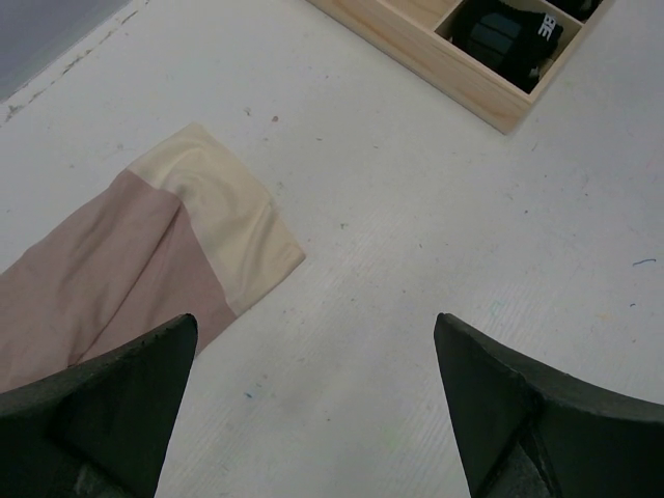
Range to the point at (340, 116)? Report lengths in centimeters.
Roughly 39.3 centimeters.
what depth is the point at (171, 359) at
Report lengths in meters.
The camera is 0.123 meters from the point at (171, 359).
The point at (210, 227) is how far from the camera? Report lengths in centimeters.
The depth is 34.2 centimeters.
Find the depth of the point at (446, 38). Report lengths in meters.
About 0.403 meters from the camera.
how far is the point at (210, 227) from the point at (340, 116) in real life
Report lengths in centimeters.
Roughly 16.5 centimeters in a straight line.
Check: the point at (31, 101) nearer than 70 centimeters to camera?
Yes.
